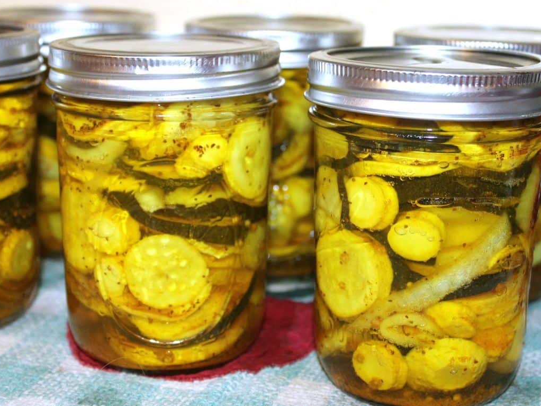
From the camera, how far is the glass jar rim located at <435, 127>? ~15.8 inches
From the camera, how far is the red fabric? ~18.6 inches
From the camera, how far is point <278, 331>? ~19.4 inches
From the camera, how far is the glass jar located at <164, 194>? ~16.9 inches
From the camera, how far is the metal jar lid located at <435, 83>? ~15.5 inches
From the camera, how far is the canning jar located at <426, 217>? ~15.9 inches
